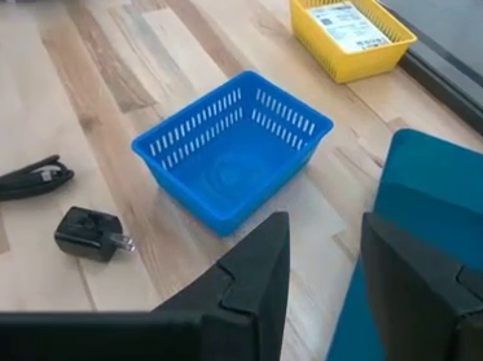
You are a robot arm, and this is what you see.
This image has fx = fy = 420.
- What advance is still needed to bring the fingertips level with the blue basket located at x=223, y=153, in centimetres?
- Around 31.0 centimetres
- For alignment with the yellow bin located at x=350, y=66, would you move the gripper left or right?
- Right
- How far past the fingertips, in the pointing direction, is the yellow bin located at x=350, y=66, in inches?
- Around 16.5 inches
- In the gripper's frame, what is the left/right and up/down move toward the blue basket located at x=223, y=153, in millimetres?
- Left by 75 millimetres; down by 95 millimetres
